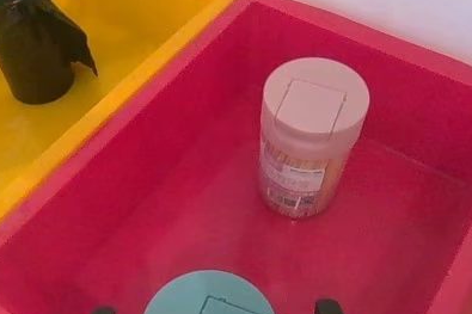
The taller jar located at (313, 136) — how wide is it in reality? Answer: About 4.7 centimeters across.
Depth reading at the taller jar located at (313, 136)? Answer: Somewhere near 21.1 centimeters.
